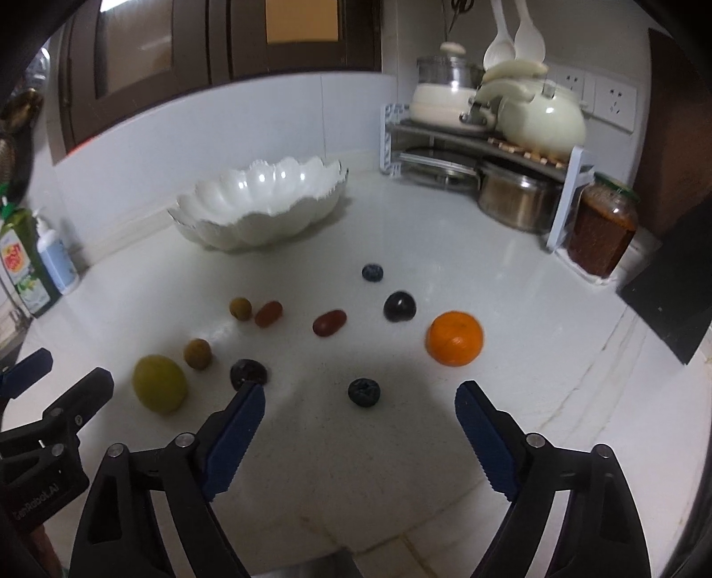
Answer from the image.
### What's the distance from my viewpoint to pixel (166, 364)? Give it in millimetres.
around 172mm

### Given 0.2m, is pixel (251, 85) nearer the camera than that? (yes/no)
no

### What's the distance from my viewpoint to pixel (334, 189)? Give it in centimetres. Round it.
around 33cm

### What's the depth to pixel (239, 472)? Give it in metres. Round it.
around 0.15m

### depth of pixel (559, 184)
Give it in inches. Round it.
around 13in

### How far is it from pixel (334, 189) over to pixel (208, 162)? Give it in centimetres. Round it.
around 31cm

